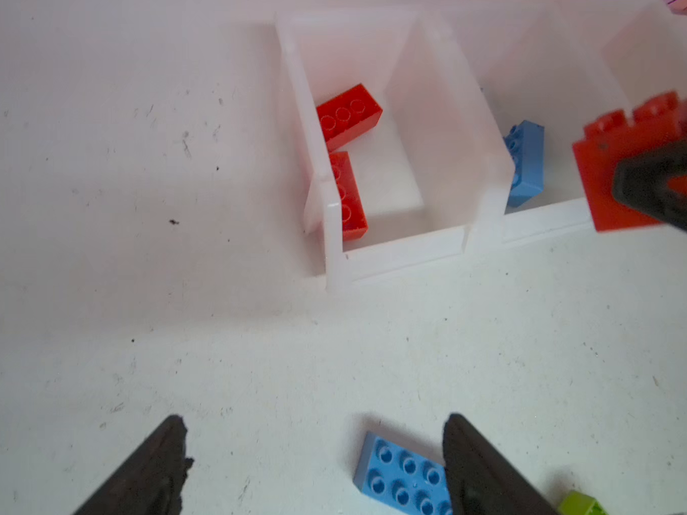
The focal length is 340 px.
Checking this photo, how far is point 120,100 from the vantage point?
0.873ft

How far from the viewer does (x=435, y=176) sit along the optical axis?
0.916ft

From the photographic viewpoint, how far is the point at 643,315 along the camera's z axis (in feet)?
1.060

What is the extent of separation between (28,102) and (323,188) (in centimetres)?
25.9

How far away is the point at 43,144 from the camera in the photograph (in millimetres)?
241

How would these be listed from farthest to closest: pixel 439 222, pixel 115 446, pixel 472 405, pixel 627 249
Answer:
pixel 627 249 → pixel 439 222 → pixel 472 405 → pixel 115 446

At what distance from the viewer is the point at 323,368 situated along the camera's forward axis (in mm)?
246

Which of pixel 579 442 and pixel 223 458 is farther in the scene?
pixel 579 442

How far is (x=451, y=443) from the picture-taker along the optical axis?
9.4 centimetres

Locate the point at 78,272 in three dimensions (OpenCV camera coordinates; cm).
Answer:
(-18.7, 1.0, 22.4)

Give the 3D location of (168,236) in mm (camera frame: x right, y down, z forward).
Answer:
(-132, -15, 245)

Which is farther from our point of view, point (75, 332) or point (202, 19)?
point (202, 19)

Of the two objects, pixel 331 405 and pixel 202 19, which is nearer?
pixel 331 405

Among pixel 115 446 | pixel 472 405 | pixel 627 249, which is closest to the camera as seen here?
pixel 115 446

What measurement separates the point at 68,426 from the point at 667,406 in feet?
1.451

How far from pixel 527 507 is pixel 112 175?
29.8cm

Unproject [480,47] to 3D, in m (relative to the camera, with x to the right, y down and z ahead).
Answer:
(0.122, -0.177, 0.311)

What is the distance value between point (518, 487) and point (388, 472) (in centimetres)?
17.0

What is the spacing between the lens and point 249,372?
233 millimetres

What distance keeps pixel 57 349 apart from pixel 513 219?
328 mm

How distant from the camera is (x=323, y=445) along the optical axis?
9.16 inches

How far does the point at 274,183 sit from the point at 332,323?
117mm

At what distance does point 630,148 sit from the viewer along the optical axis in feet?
0.457
